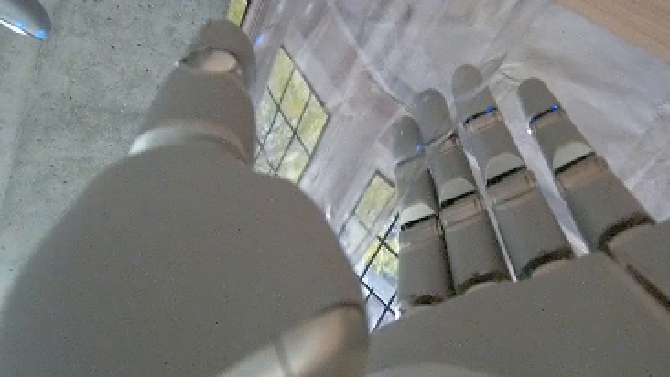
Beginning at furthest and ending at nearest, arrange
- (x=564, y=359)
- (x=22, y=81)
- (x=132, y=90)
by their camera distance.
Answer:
(x=132, y=90) > (x=22, y=81) > (x=564, y=359)

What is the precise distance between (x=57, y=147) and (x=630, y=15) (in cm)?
92.1

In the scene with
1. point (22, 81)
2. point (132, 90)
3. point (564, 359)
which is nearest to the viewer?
point (564, 359)

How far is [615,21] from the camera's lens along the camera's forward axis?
36.1 cm

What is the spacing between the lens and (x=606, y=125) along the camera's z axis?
1.333ft

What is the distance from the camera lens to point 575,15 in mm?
423

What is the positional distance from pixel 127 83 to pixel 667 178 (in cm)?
89.7

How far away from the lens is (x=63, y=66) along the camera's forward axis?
78.2 centimetres

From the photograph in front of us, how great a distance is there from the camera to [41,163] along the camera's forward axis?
0.853 m

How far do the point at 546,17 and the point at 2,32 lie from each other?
2.496ft

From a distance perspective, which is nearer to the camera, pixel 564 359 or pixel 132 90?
pixel 564 359

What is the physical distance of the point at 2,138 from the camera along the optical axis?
0.791 meters

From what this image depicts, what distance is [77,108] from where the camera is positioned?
83.6 centimetres

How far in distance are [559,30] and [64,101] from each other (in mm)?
805

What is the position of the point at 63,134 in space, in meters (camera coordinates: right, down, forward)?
(-0.464, -0.089, 0.848)

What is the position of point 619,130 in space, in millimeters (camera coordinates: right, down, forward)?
(317, -60, 398)

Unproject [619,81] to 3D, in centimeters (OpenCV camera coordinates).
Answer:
(31.7, -11.1, 39.8)

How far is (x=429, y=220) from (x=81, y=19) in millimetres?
805

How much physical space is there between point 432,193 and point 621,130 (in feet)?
1.317

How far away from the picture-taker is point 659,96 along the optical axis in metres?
0.376

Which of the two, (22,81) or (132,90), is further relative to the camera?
(132,90)

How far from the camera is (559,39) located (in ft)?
1.427
